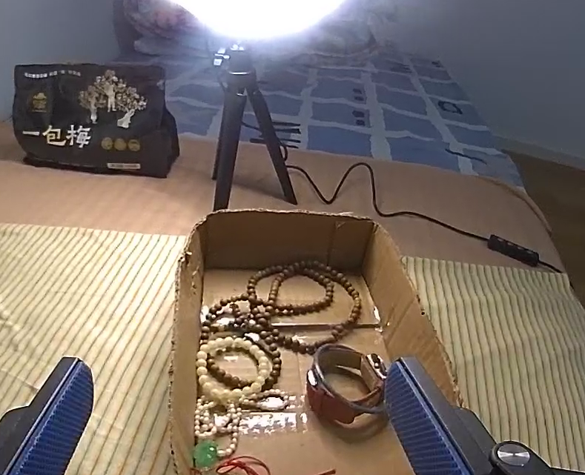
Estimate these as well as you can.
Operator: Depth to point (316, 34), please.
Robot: 114.1 centimeters
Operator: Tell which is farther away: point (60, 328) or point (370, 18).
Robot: point (370, 18)
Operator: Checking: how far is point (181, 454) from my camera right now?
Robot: 22.8 centimeters
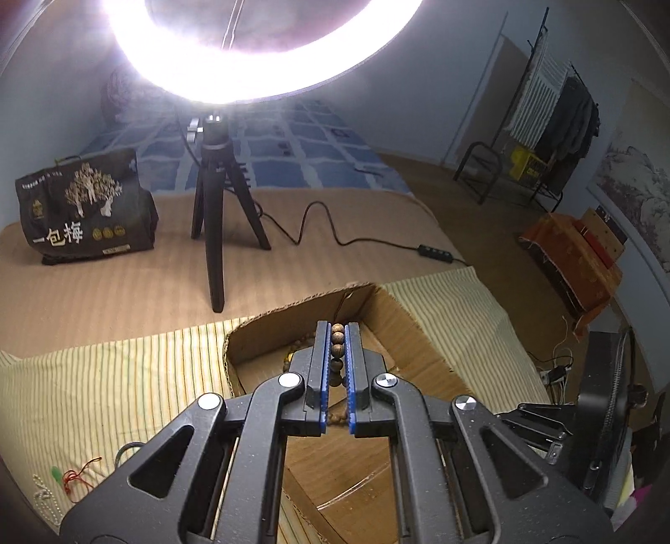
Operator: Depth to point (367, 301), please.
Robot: 28.1 centimeters
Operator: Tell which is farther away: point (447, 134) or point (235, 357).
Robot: point (447, 134)
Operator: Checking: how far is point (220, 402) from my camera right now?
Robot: 6.3 centimeters
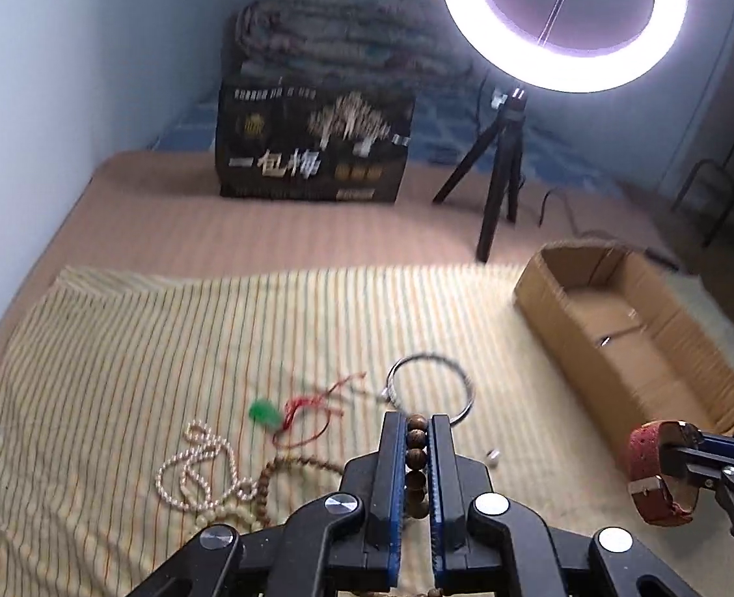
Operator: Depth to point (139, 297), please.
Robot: 34.0 centimeters
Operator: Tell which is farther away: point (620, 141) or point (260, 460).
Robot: point (620, 141)
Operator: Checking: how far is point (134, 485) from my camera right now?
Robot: 22.1 centimeters
